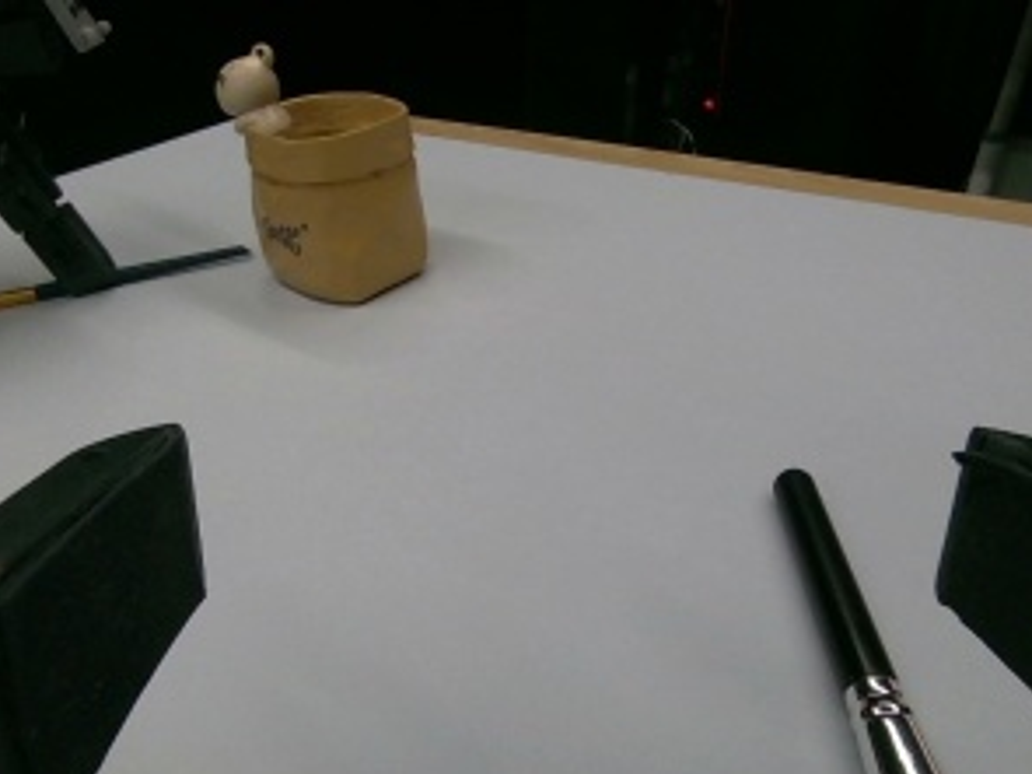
### What's the actual width across the cup? Answer in meters.
0.077 metres

### How far away does the cup sit from the point where this was shot? Answer in meters.
0.324 metres

